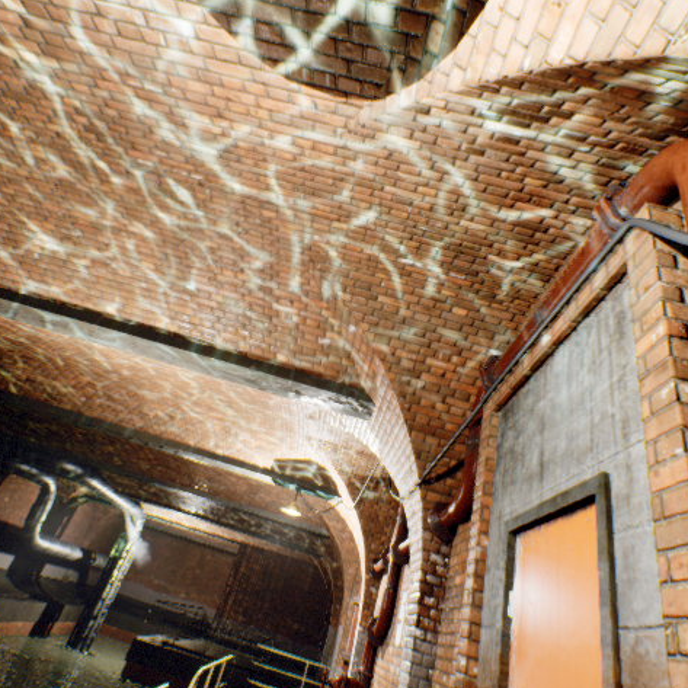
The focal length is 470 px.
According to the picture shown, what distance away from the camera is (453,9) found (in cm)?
206

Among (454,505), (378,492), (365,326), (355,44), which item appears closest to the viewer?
(355,44)

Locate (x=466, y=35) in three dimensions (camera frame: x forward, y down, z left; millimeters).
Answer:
(2089, -1463, -580)

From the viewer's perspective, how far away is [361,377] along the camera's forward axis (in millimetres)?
5469

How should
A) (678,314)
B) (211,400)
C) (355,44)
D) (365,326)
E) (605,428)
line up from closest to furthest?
(678,314) < (605,428) < (355,44) < (365,326) < (211,400)

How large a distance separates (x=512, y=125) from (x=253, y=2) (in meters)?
1.54

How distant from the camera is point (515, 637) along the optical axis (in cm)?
275

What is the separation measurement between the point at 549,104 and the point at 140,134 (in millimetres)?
3023

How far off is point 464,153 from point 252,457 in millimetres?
8312

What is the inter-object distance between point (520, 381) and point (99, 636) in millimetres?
32396

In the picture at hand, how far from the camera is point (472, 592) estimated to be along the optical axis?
3349mm

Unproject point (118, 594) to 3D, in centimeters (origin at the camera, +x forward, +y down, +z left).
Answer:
(3038, 1535, 1393)

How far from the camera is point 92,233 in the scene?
4886mm

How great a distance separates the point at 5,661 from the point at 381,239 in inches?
966

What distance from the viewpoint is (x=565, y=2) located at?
1669 mm

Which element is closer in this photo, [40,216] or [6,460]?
[40,216]

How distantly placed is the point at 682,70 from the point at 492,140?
1.23m

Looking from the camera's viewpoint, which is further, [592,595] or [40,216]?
[40,216]

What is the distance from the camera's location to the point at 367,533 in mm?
9317

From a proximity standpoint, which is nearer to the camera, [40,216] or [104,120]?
[104,120]

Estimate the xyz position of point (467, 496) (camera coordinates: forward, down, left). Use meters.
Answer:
(4.18, 1.32, -1.09)

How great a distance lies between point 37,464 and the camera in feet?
54.4

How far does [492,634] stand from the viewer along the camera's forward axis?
3.03 m
